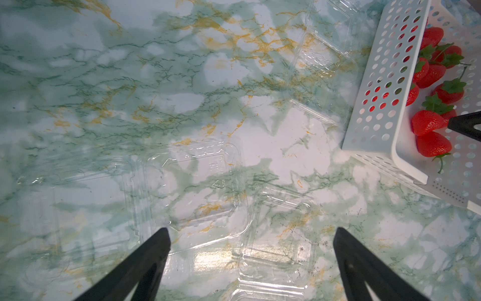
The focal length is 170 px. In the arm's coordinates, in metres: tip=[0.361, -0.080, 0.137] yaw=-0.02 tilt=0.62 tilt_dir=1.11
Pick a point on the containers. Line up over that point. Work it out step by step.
Containers: at (202, 187)
Spot straight below the gripper: (219, 193)
Gap right in the picture ≈ -0.020 m
Gap up in the picture ≈ 0.007 m
Picture right, in the arm's axes = (cos(yaw), sin(yaw)) = (cos(-0.02), sin(-0.02)) = (1.000, -0.020)
Picture up, in the arm's axes = (-sin(yaw), cos(yaw)) = (0.020, 1.000)
Move = gap right · picture right + gap up · picture up = -0.020 · (1.000, -0.020) + 0.007 · (0.020, 1.000) = (-0.020, 0.007) m
New position = tip + move = (0.361, -0.080) + (-0.020, 0.007) = (0.341, -0.073) m
Length of the move = √((-0.020)² + 0.007²) = 0.021 m
Lined up before the move (within 0.02 m)? 0.021 ≥ 0.02, so no
